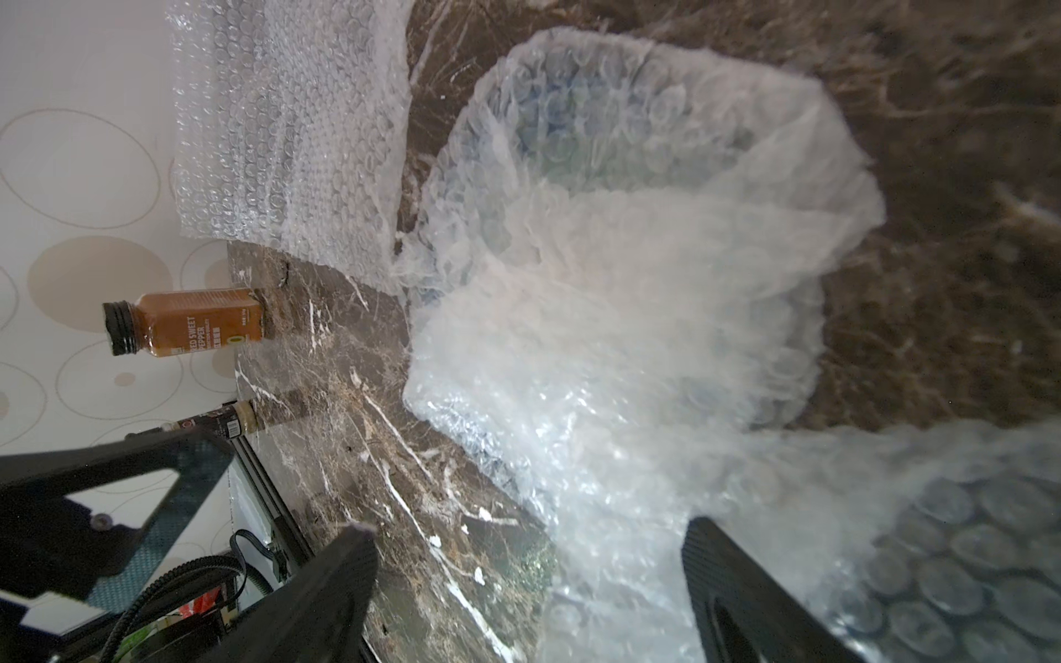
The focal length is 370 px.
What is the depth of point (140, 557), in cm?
12.9
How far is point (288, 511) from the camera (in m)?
0.426
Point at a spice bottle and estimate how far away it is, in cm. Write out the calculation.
Position in the image: (183, 321)
Endpoints: (182, 291), (189, 353)
Apparent size = sqrt((189 - 182)^2 + (353 - 291)^2) = 62 px
Actual size ≈ 5.4 cm
Distance from the camera = focal length * actual size / apparent size = 370 * 5.4 / 62 = 32.2 cm
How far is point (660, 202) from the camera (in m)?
0.087
